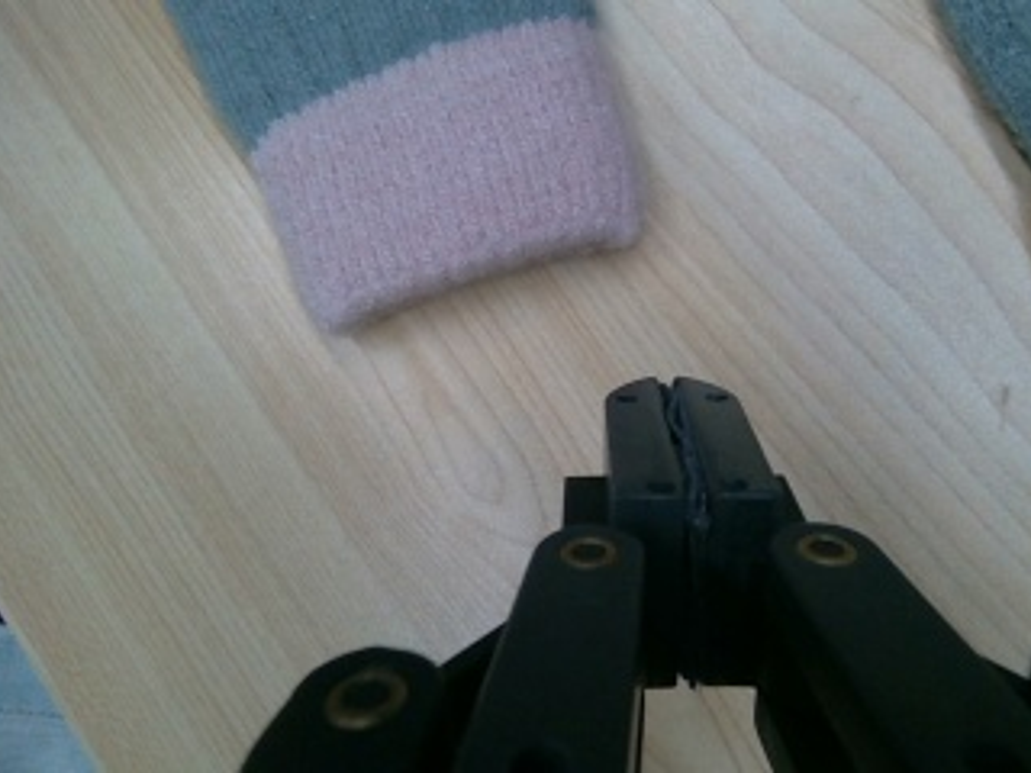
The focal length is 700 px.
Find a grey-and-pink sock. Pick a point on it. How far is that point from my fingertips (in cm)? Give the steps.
Where the fingertips would meet: at (662, 440), depth ≈ 11.2 cm
Grey-and-pink sock: at (420, 111), depth ≈ 15.8 cm
Ahead = object depth - fingertip depth = 15.8 - 11.2 = 4.6 cm
Right of the fingertips ≈ -5.1 cm
Down from the fingertips ≈ -7.1 cm
Total distance = sqrt(ahead^2 + right^2 + down^2) = sqrt(4.6^2 + (-5.1)^2 + (-7.1)^2) = 9.9 cm
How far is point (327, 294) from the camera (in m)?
0.160
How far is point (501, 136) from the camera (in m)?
0.155
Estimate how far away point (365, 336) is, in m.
0.166
